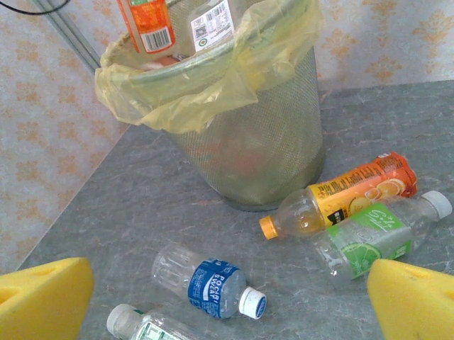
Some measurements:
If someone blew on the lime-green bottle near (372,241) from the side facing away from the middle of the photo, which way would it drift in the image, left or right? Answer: left
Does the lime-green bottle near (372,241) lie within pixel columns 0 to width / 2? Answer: no
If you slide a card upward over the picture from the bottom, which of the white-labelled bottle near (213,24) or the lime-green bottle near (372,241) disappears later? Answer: the white-labelled bottle
